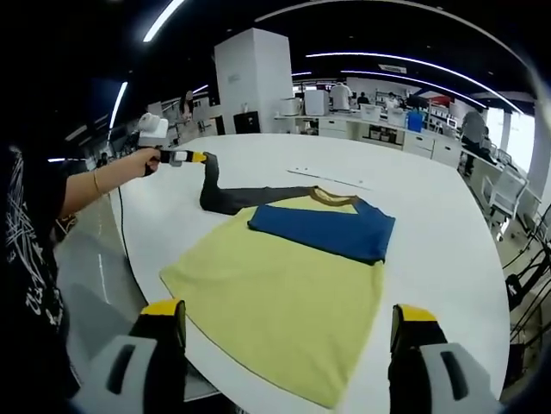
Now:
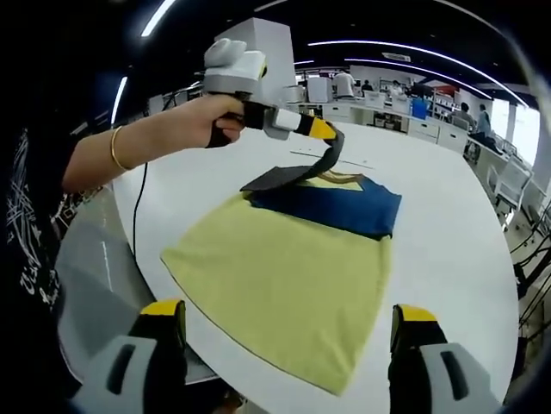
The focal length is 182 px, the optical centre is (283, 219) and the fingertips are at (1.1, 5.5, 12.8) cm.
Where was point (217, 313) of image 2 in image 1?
[216, 333]
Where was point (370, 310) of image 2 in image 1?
[362, 333]
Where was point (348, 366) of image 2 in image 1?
[341, 383]
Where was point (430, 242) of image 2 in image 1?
[421, 265]
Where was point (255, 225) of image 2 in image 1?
[252, 247]
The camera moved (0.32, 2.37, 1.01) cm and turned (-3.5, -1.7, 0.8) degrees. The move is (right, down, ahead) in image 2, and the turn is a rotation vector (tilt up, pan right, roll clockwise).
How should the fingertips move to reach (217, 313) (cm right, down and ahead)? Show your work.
Match in image 1: (216, 333)
Lens distortion: too large to triangulate
Depth ~ 21.0 cm
Right of the camera ~ -8.9 cm
Down from the camera ~ 12.6 cm
From the fingertips = (right, down, depth) - fingertips = (-8.9, 12.6, 21.0) - (1.1, 5.5, 12.8) = (-10.0, 7.1, 8.2) cm
Between the fingers? no
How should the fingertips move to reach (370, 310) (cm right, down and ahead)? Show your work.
Match in image 1: (362, 333)
Lens distortion: too large to triangulate
Depth ~ 18.7 cm
Right of the camera ~ 10.8 cm
Down from the camera ~ 11.2 cm
From the fingertips = (right, down, depth) - fingertips = (10.8, 11.2, 18.7) - (1.1, 5.5, 12.8) = (9.7, 5.7, 5.9) cm
Between the fingers? no
